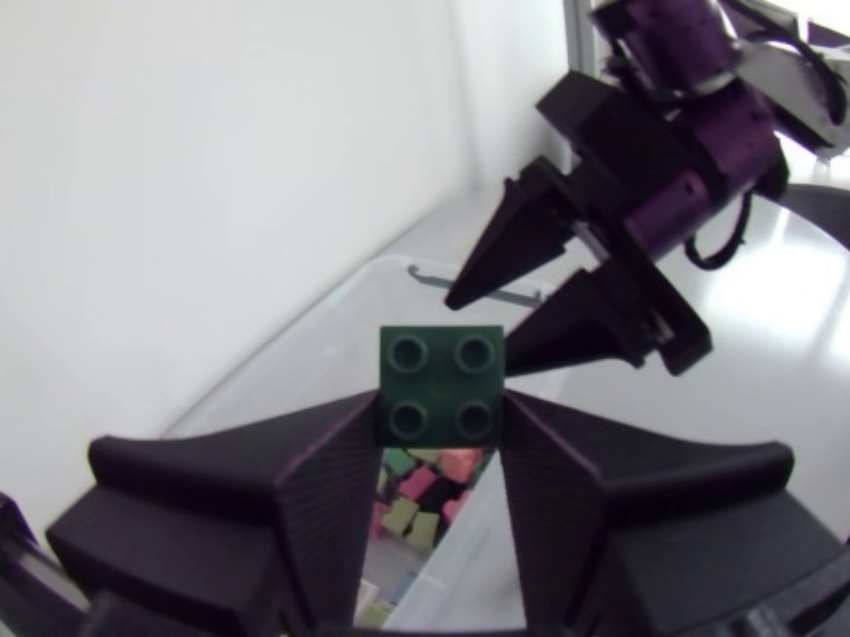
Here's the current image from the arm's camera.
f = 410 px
The width across the green brick at (443, 359) works out to 3 cm.
